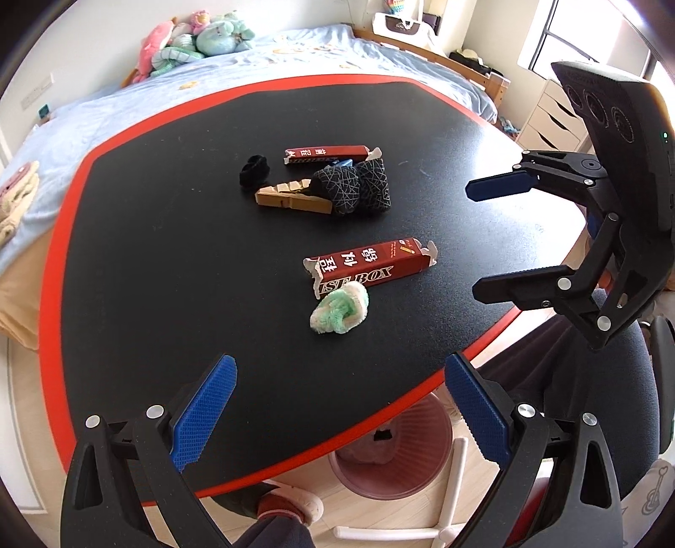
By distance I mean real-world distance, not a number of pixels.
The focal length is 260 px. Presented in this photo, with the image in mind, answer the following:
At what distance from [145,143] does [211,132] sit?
0.365 ft

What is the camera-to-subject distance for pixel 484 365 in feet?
1.391

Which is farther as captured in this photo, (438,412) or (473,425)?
(438,412)

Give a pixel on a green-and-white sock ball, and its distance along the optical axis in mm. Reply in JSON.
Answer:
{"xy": [340, 314], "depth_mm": 143}

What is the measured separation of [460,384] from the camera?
0.294ft

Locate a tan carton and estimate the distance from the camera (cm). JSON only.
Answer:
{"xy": [291, 198], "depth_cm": 18.9}

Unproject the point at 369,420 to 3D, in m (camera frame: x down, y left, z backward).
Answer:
(0.076, -0.016, -0.131)

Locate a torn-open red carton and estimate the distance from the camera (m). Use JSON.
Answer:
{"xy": [371, 266], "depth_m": 0.163}

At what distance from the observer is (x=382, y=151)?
0.256 meters

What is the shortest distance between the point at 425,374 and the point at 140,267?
8.63 inches

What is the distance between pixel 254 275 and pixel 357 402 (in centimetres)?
10.3

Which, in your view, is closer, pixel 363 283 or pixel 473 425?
pixel 473 425

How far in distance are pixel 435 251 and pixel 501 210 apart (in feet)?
0.450

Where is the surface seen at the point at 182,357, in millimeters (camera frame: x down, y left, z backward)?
(44, 97, -134)

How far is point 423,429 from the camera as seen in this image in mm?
430

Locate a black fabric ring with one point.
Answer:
(254, 170)

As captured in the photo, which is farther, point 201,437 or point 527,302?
point 527,302

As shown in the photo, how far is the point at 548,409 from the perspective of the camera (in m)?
0.221

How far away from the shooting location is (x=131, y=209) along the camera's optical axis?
184mm

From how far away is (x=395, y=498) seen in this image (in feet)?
0.973

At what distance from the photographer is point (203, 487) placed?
98 mm

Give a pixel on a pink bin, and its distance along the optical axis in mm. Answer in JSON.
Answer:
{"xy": [397, 458], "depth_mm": 468}
